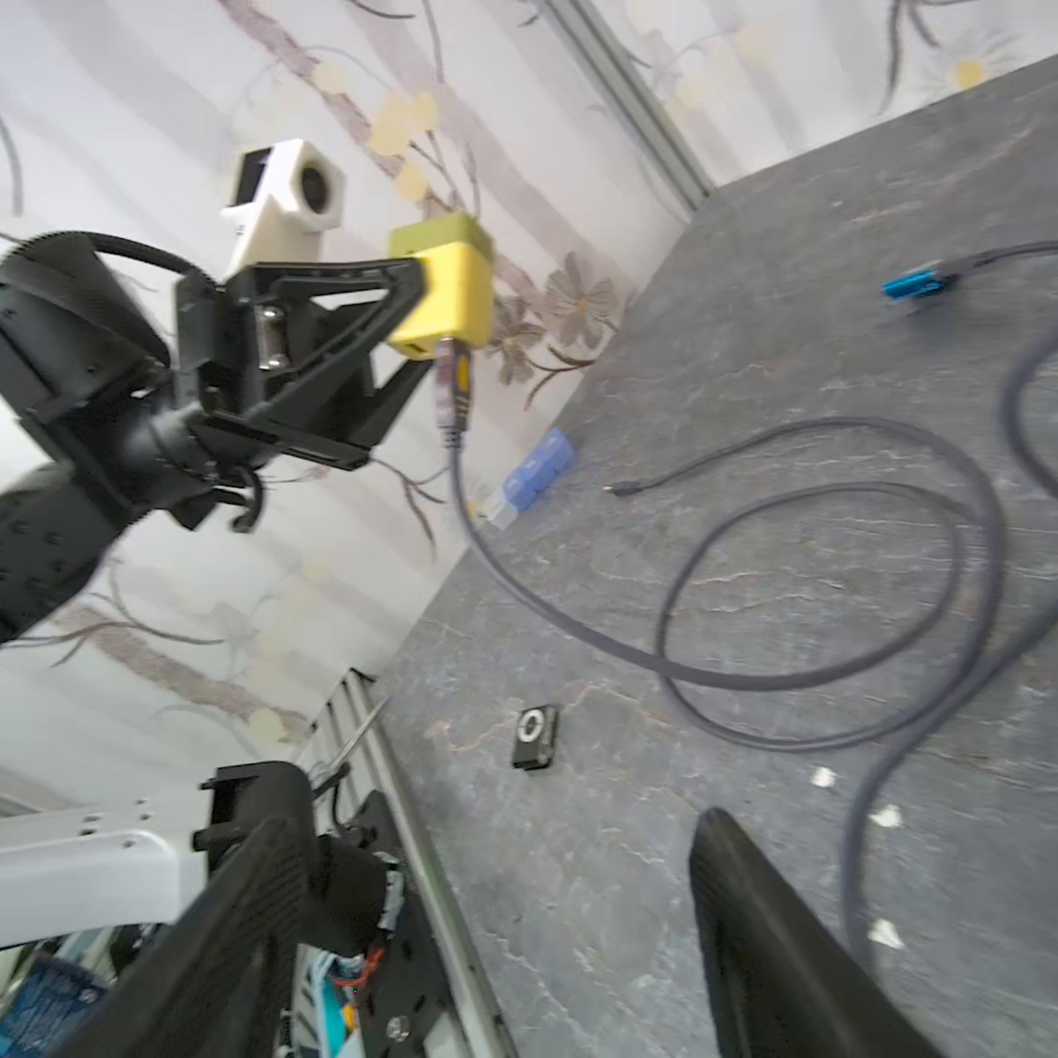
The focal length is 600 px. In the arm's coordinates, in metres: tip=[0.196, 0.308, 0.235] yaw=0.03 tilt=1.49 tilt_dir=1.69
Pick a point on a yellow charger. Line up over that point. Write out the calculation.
Yellow charger: pixel (445, 240)
Where the gripper would land: below the picture
Error right in the picture ≈ 0.023 m
Error up in the picture ≈ 0.198 m
Picture right, in the arm's axes = (cos(yaw), sin(yaw)) = (cos(0.03), sin(0.03)) = (1.000, 0.030)
Picture up, in the arm's axes = (-sin(yaw), cos(yaw)) = (-0.030, 1.000)
Move = error right × picture right + error up × picture up = 0.023 × (1.000, 0.030) + 0.198 × (-0.030, 1.000) = (0.017, 0.199) m
Goal = tip + move = (0.196, 0.308) + (0.017, 0.199) = (0.213, 0.507) m
Distance to move = √(0.017² + 0.199²) = 0.200 m
Lined up before the move (within 0.02 m)? 0.200 ≥ 0.02, so no
